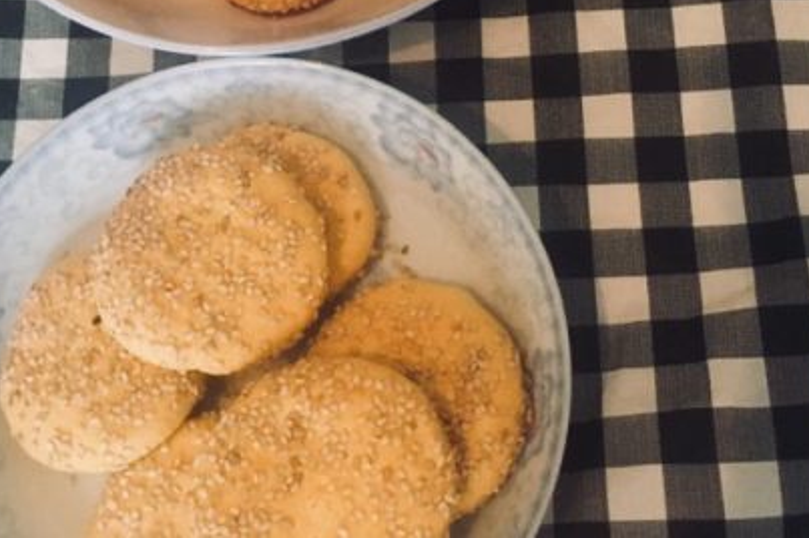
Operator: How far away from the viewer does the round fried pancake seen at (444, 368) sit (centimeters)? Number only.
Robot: 54.5
